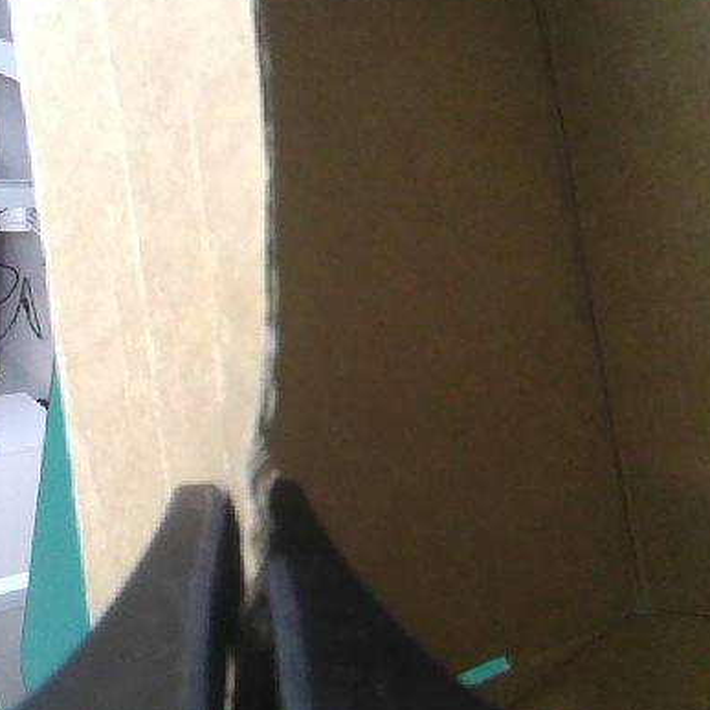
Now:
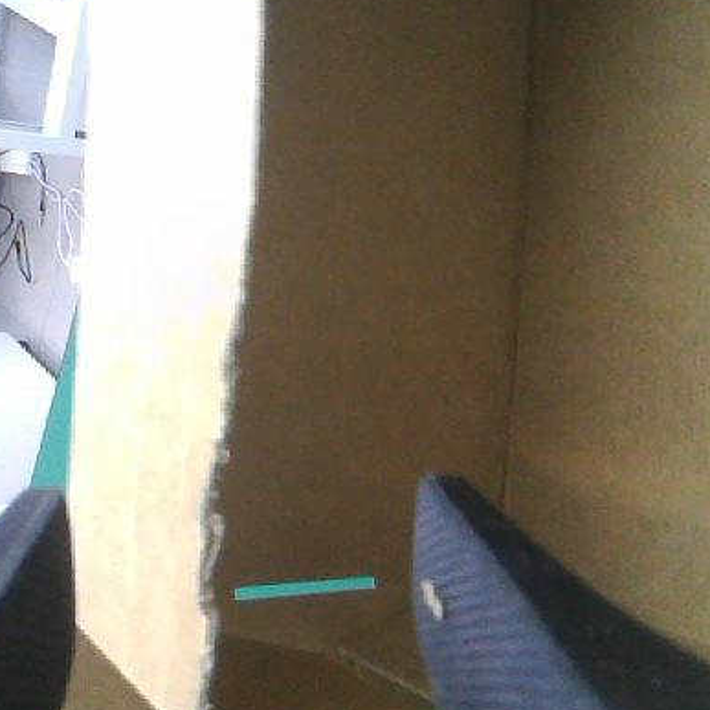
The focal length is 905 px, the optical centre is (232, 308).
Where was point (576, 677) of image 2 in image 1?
on the gripper
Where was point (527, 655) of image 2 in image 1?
on the gripper
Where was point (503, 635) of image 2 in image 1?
on the gripper
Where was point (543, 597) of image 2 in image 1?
on the gripper
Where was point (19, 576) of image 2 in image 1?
on the gripper
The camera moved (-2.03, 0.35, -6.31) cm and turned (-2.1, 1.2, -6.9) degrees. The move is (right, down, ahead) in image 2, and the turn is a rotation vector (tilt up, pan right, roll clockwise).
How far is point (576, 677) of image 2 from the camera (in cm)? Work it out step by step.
Same point in image 1: it moves with the camera, so can't triangulate
Depth by eye ~ 7.2 cm
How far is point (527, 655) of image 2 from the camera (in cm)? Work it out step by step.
Same point in image 1: it moves with the camera, so can't triangulate
Depth by eye ~ 7.9 cm
